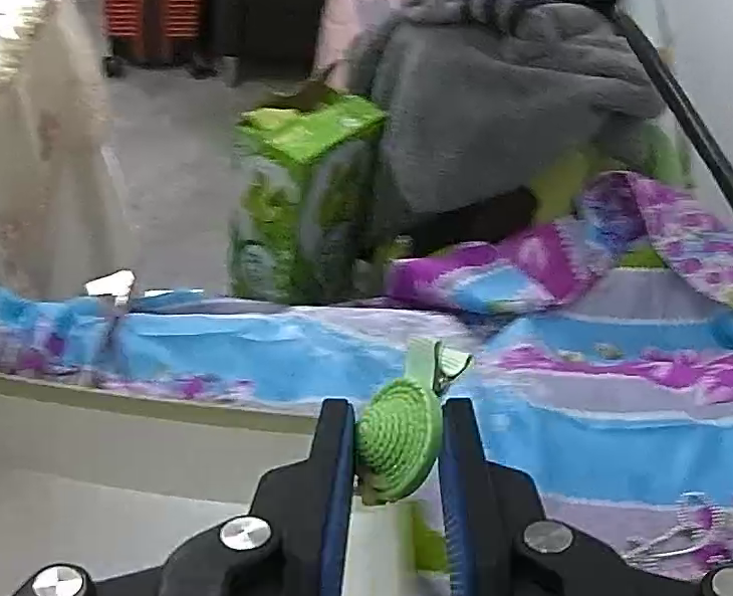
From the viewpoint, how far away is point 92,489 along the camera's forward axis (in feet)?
1.11

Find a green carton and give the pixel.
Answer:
[302,191]

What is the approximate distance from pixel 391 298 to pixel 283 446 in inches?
20.93

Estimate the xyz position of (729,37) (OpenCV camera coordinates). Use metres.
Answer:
(0.501, -0.354, 0.691)

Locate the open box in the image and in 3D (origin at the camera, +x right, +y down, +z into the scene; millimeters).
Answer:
(1, 482), at (-229, 119, 327)

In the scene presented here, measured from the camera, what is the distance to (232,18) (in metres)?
1.32

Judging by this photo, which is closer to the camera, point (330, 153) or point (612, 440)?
point (612, 440)

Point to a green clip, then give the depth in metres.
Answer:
(400, 439), 0.116 metres

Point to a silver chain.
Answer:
(679, 528)

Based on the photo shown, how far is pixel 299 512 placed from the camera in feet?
0.29

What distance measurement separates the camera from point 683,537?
1.200ft

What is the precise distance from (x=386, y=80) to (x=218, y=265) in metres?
0.47

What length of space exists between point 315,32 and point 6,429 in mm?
1239

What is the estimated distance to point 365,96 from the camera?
858 mm

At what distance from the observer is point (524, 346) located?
55.7 centimetres

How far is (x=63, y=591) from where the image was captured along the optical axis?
6.7cm

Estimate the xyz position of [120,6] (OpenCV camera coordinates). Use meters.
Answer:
(-0.619, -0.711, 1.326)

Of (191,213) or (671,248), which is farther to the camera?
(191,213)

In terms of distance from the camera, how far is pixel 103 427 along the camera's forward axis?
28.7 cm

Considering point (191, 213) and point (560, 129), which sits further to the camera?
point (191, 213)

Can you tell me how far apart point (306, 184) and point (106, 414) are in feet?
1.64
